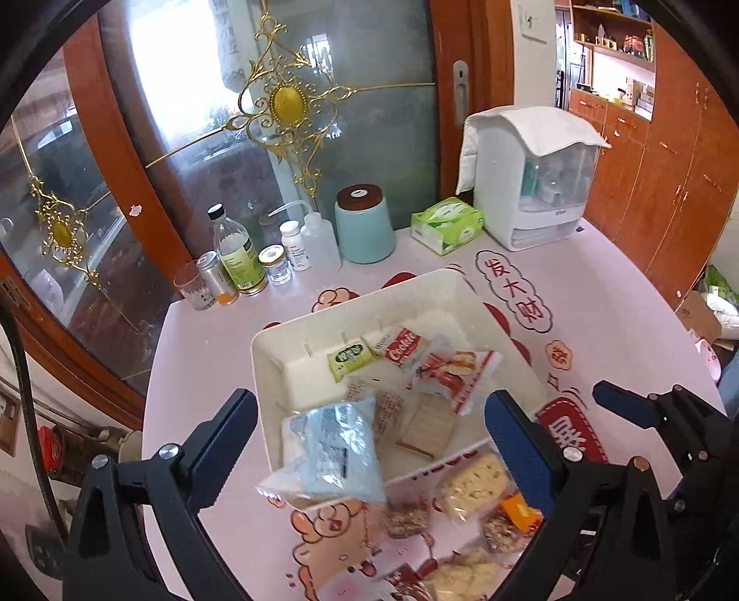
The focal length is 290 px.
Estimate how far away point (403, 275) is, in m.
0.54
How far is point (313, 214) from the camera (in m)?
0.48
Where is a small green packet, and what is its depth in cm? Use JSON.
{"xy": [355, 355], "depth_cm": 41.8}
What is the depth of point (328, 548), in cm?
26.1
